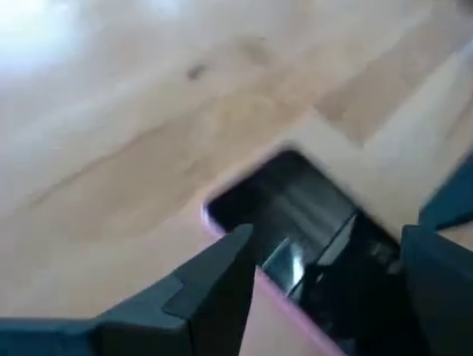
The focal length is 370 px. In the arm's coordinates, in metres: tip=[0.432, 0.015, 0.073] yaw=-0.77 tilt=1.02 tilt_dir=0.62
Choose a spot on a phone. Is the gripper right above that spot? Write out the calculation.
Phone: at (307, 256)
Where the gripper would land: (268, 314)
Offset right in the image ≈ 0.019 m
Offset up in the image ≈ 0.029 m
Image right, in the arm's axes = (cos(yaw), sin(yaw)) = (cos(-0.77), sin(-0.77)) = (0.718, -0.696)
Image up, in the arm's axes = (-sin(yaw), cos(yaw)) = (0.696, 0.718)
Move = offset right * image right + offset up * image up = 0.019 * (0.718, -0.696) + 0.029 * (0.696, 0.718) = (0.034, 0.008) m
Goal = tip + move = (0.432, 0.015) + (0.034, 0.008) = (0.466, 0.023) m
Length of the move = sqrt(0.034^2 + 0.008^2) = 0.035 m
Lined up (within 0.02 m)? 0.035 >= 0.02, so no
